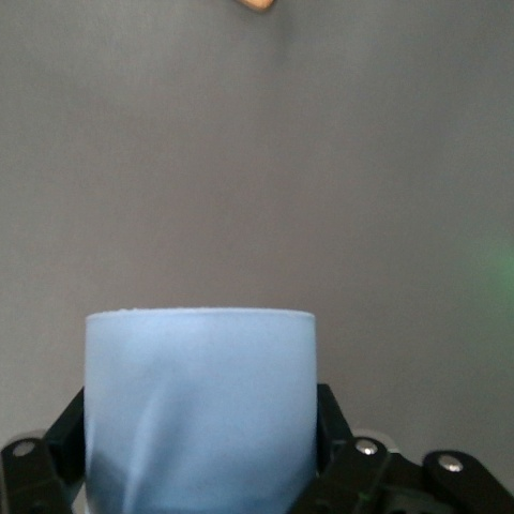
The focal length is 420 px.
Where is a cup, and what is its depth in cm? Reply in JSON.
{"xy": [199, 395], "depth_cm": 9.9}
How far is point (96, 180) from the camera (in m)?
0.472
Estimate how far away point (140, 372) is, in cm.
10.2
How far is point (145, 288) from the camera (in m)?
0.502
